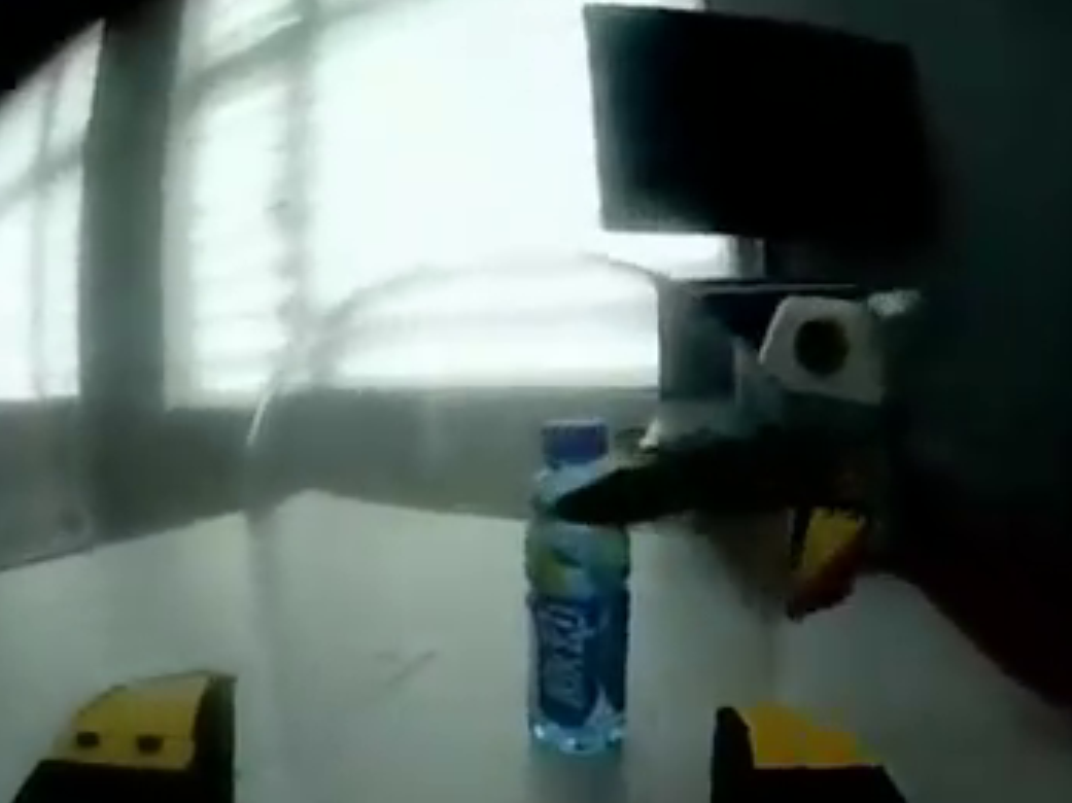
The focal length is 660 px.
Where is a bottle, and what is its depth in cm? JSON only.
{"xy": [579, 566], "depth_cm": 37.4}
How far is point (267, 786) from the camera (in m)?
0.35
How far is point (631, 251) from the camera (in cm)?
141.7
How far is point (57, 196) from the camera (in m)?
2.46
